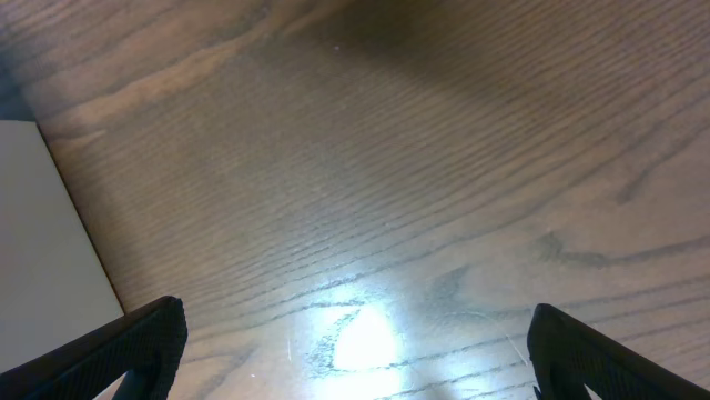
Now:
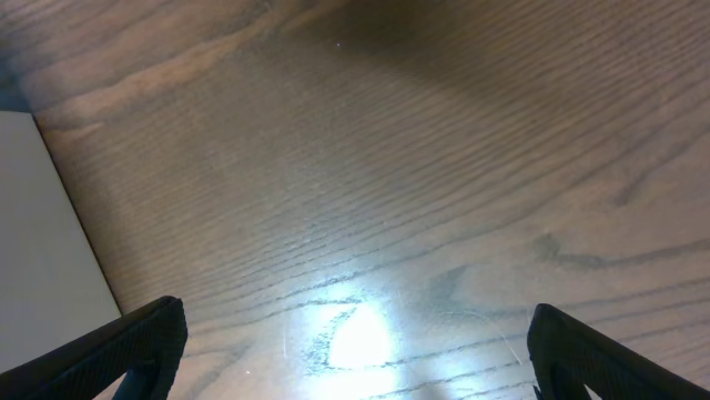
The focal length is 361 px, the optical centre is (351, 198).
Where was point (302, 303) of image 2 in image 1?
[306, 306]
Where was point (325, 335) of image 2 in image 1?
[329, 337]
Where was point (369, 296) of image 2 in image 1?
[373, 297]
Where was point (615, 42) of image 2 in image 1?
[613, 39]
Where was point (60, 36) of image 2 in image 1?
[63, 45]
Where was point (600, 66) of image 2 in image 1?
[599, 63]
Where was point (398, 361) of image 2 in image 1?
[403, 362]
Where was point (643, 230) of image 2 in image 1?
[647, 227]
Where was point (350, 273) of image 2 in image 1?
[353, 275]
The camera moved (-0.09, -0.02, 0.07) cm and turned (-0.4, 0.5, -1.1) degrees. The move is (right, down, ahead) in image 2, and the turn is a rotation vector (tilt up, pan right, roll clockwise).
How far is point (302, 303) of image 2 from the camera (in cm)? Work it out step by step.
Match in image 1: (306, 306)
Lens distortion: small
Corrected for the turn = (306, 306) rotated by (0.4, -0.5, 1.1) degrees = (301, 302)
Disparity in x = 301 - 302 = -1 px, too small to triangulate
Depth ≈ 25.0 cm
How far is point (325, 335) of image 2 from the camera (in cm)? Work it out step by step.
Match in image 1: (329, 337)
Lens distortion: small
Corrected for the turn = (329, 337) rotated by (0.4, -0.5, 1.1) degrees = (323, 334)
Disparity in x = 323 - 325 = -2 px, too small to triangulate
Depth ≈ 25.2 cm
